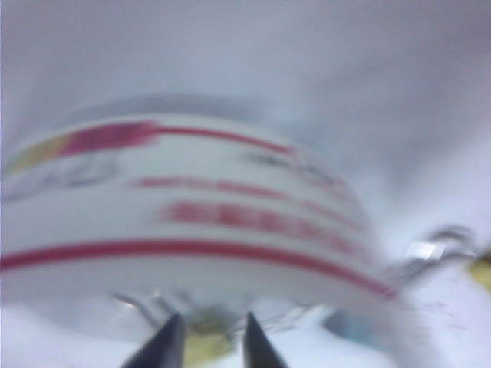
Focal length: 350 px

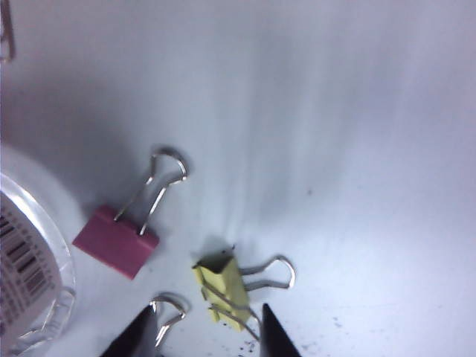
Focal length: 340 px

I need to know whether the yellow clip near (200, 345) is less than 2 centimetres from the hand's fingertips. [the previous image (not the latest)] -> no
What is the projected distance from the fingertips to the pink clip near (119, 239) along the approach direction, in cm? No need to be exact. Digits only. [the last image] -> 3
